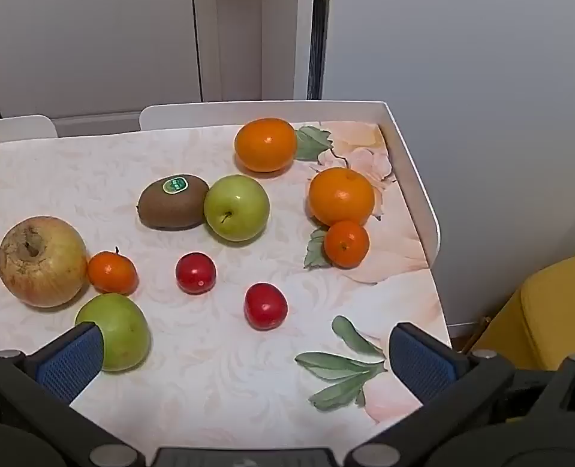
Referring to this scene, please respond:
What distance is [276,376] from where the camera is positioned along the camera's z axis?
0.308 meters

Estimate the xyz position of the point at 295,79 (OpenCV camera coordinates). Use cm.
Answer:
(1.2, -19.2, 53.8)

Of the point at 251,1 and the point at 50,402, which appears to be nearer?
the point at 50,402

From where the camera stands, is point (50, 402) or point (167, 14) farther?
point (167, 14)

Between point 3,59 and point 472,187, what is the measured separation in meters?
1.437

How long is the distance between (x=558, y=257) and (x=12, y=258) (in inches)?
43.34

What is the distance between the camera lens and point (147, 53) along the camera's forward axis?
4.193ft

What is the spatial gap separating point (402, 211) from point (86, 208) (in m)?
0.305

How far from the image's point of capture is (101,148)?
1.516ft

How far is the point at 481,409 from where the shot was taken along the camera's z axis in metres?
0.071

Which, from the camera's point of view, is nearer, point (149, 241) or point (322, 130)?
point (149, 241)

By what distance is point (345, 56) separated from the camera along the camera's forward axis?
0.515m

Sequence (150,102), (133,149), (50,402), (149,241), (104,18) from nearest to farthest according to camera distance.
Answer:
(50,402), (149,241), (133,149), (104,18), (150,102)

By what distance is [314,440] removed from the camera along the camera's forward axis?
277 mm

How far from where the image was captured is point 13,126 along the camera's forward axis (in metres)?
0.446

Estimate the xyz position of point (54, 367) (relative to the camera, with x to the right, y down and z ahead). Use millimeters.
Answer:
(-56, 34, 95)

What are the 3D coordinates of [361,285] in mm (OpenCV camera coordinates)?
(61, 42, 362)

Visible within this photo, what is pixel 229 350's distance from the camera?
319mm

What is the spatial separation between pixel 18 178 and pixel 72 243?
188mm

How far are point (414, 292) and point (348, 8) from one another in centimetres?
32.6

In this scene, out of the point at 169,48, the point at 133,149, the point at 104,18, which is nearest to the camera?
the point at 133,149

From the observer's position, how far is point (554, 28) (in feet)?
1.649

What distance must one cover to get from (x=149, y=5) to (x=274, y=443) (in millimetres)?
1264
